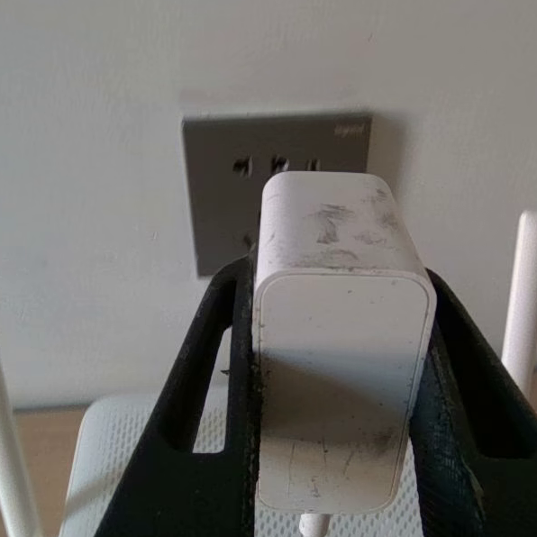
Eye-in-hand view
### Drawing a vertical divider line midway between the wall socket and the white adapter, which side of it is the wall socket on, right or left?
Left.

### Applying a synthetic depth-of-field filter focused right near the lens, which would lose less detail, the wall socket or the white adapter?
The white adapter.

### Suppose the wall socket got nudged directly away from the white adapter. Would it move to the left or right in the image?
Left.

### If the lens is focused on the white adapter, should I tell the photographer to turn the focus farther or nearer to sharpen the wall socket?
Farther.

